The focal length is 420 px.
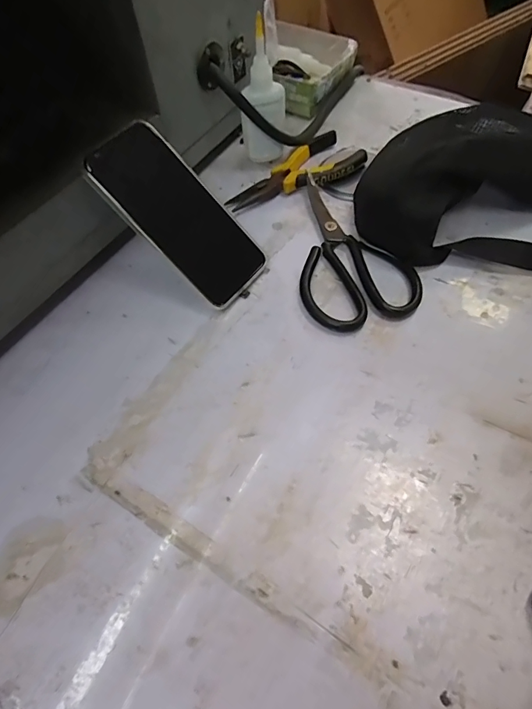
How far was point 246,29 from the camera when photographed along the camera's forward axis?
425 mm

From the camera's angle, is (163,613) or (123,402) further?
(123,402)

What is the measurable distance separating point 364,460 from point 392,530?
0.05m

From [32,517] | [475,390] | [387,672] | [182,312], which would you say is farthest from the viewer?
[182,312]

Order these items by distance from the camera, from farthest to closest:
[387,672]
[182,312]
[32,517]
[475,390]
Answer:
[182,312] > [475,390] > [32,517] > [387,672]

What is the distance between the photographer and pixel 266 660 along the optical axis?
0.24 meters

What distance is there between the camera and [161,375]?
13.46 inches

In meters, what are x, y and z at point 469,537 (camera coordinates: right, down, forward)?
(0.131, 0.118, 0.268)

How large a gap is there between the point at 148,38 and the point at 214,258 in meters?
0.18

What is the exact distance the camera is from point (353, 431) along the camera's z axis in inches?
12.21

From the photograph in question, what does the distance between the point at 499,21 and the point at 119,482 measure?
3.495ft

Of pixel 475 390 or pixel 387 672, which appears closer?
pixel 387 672

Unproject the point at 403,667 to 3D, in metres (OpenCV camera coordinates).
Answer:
(0.079, 0.179, 0.237)

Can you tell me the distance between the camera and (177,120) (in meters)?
0.40

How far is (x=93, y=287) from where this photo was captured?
1.287ft

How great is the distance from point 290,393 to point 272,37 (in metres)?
0.44

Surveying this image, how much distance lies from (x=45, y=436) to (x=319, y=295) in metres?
0.26

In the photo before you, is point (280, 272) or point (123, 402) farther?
point (280, 272)

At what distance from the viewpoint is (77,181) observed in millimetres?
338

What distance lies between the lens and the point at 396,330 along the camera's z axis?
35.3cm

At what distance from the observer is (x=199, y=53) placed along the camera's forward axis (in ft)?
1.28

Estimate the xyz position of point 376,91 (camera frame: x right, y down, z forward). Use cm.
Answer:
(14.5, -34.4, 54.2)

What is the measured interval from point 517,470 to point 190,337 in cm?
26.8
